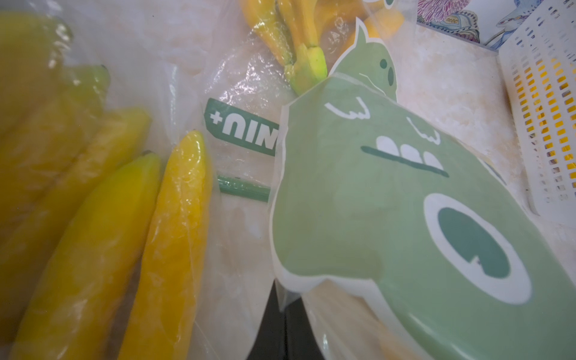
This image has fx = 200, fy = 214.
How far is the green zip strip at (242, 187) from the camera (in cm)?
16.5
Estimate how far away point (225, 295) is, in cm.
14.7
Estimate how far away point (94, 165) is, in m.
0.105
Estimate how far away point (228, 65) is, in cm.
19.7
